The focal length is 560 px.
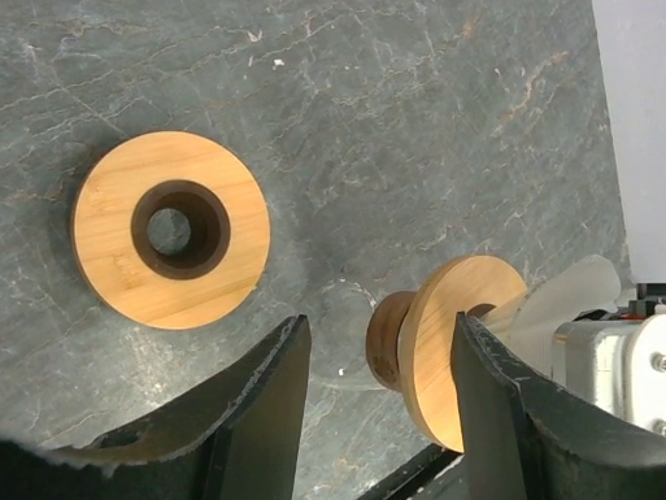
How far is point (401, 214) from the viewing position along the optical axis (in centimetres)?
49.5

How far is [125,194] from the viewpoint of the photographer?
332mm

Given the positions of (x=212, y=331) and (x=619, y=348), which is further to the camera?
(x=212, y=331)

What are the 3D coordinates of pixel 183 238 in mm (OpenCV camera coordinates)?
(-97, -8, 379)

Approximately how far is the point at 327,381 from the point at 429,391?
15.2 centimetres

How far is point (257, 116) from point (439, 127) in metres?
0.193

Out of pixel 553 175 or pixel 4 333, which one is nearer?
pixel 4 333

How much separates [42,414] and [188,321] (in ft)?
0.305

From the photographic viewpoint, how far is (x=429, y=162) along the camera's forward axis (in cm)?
51.7

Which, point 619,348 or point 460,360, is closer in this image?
point 460,360

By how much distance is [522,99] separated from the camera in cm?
60.5

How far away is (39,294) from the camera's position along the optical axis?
330mm

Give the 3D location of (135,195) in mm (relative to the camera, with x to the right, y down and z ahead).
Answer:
(-113, -31, 336)

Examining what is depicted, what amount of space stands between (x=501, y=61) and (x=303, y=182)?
292 mm

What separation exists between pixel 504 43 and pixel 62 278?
0.483 metres

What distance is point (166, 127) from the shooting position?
0.373m

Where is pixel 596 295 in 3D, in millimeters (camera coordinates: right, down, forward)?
(144, 25, 294)

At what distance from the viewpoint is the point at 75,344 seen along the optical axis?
34.0 centimetres

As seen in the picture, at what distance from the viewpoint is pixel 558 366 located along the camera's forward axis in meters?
0.181

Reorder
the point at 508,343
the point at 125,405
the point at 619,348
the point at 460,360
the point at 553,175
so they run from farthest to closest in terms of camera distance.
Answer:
the point at 553,175
the point at 125,405
the point at 508,343
the point at 619,348
the point at 460,360

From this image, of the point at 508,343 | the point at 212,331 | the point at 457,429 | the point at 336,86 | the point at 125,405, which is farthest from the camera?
the point at 336,86

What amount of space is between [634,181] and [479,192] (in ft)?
1.159

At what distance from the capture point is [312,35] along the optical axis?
1.443 ft
